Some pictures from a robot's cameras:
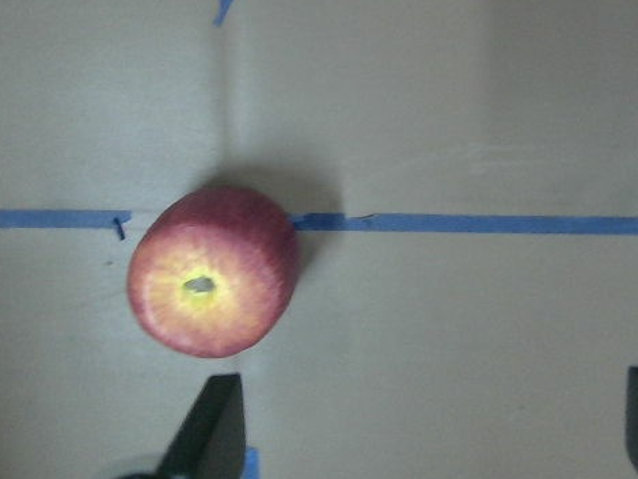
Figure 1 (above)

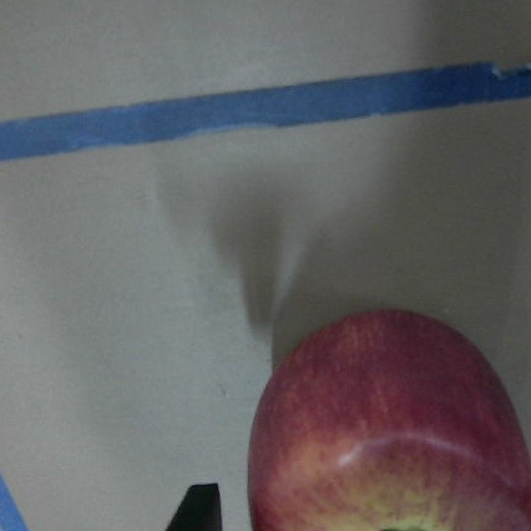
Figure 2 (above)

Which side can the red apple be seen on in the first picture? Left.
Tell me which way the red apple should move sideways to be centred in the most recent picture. Left.
